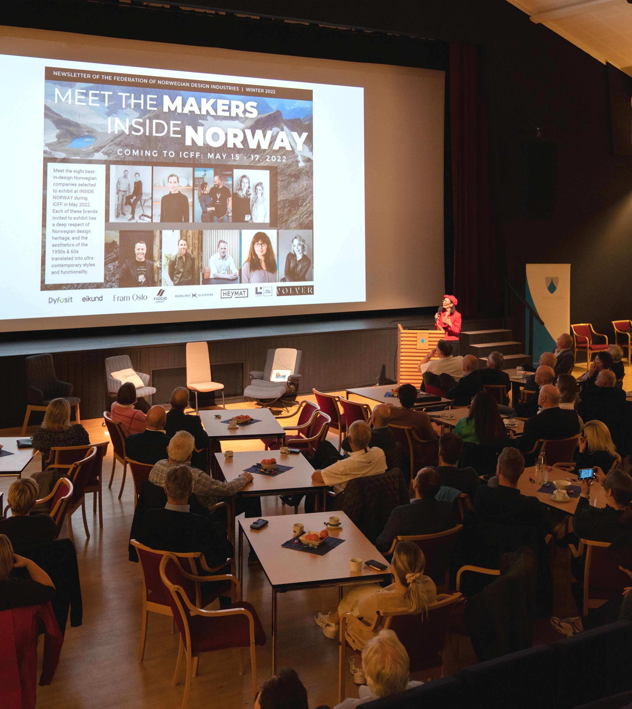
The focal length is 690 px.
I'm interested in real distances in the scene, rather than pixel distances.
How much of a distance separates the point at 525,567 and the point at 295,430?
4955mm

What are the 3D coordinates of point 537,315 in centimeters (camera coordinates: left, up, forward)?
(-382, 67, 1197)

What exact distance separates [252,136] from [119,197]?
2161mm

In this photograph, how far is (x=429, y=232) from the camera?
1194cm

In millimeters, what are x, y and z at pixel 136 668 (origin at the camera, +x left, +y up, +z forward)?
(925, -1616, 3564)

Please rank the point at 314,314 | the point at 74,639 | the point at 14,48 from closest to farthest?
1. the point at 74,639
2. the point at 14,48
3. the point at 314,314

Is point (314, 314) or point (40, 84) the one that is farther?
point (314, 314)

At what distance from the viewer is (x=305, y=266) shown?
10719 mm

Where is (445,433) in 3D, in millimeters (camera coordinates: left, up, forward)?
(-817, -502, 4387)

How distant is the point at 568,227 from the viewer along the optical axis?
12922 mm

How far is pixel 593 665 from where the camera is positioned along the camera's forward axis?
2.78m

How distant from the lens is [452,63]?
1139 cm

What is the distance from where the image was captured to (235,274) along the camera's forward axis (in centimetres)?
1014

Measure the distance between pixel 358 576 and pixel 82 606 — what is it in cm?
199

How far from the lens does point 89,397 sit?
28.8 ft

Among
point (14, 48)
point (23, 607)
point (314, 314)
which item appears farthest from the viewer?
point (314, 314)

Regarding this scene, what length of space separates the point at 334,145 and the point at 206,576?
8.57m

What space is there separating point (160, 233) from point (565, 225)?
24.8 feet

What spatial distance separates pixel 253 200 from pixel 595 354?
24.0ft

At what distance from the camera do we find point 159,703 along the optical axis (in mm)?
3279

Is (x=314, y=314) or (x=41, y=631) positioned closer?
(x=41, y=631)

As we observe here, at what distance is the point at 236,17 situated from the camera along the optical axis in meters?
9.73

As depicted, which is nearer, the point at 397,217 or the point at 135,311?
the point at 135,311
